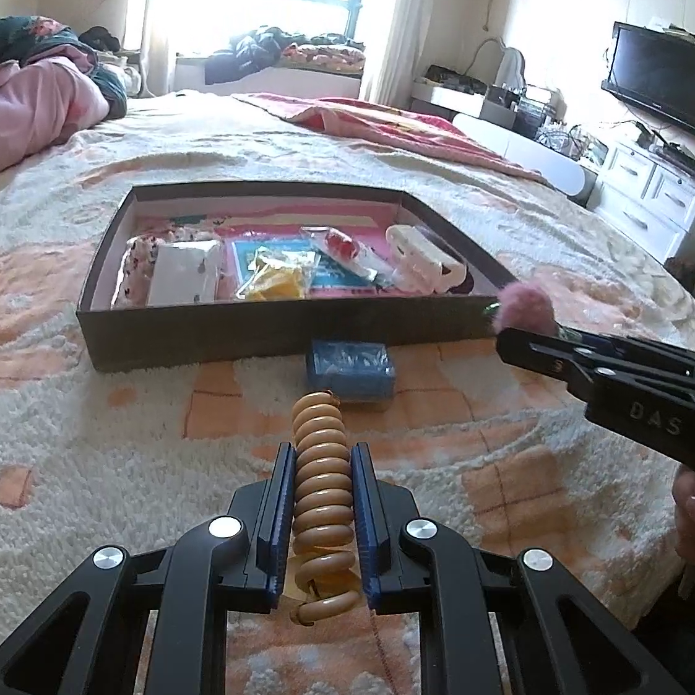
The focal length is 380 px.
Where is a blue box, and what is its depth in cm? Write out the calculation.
Pixel: (351, 370)
Edge pixels: (306, 370), (395, 374)
Apparent size = √((395 - 306)² + (374 - 370)²) = 89 px
Real size ≈ 4.4 cm
Distance = focal length · real size / apparent size = 380 · 4.4 / 89 = 18.8 cm
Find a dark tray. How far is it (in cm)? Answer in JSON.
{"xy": [260, 336], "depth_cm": 20.4}
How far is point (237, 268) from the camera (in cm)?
28.0
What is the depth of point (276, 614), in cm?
11.9
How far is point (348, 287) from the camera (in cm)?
28.3
